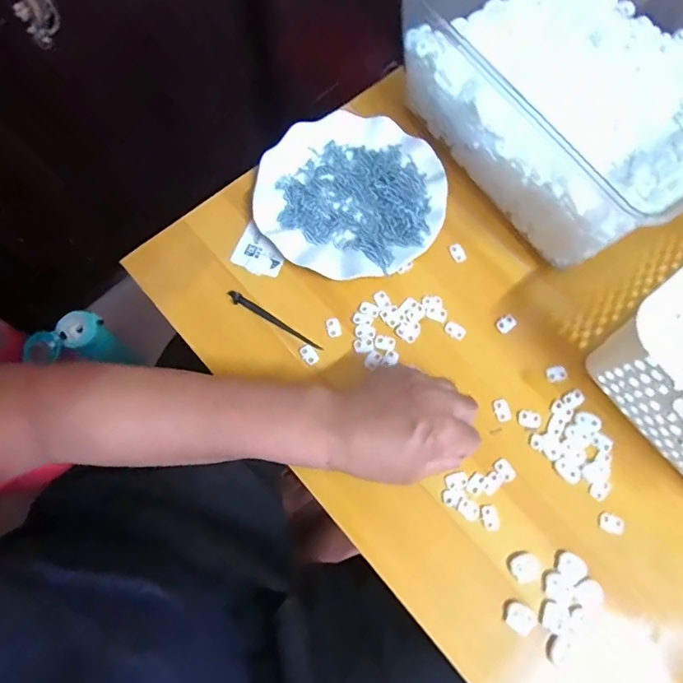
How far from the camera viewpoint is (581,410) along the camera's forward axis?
0.422 m

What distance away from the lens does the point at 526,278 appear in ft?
1.534

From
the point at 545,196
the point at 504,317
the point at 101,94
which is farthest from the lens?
the point at 101,94

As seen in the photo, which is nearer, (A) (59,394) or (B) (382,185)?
(A) (59,394)

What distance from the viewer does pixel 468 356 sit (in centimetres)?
43.9

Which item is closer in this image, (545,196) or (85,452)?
(85,452)

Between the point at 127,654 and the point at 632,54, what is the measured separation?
2.264 feet

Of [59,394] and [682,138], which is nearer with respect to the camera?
[59,394]

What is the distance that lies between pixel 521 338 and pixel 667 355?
0.438 ft

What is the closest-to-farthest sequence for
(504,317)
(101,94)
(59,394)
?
(59,394)
(504,317)
(101,94)

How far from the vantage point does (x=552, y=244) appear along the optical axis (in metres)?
0.432

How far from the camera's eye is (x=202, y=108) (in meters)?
0.818

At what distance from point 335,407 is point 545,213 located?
0.253 metres

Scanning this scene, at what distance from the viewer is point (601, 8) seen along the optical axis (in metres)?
0.508

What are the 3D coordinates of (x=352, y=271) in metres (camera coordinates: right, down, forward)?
(0.011, -0.067, 0.447)

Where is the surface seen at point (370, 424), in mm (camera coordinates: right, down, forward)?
(21, 59, 338)

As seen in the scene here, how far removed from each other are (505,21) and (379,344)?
358 mm

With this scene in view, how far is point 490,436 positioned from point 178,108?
28.76 inches

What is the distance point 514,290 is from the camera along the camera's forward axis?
0.461m

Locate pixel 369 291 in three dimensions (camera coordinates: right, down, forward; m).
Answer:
(0.027, -0.048, 0.455)

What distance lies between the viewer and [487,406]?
42.4 centimetres

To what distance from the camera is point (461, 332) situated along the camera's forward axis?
0.444m

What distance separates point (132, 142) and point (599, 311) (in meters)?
0.740
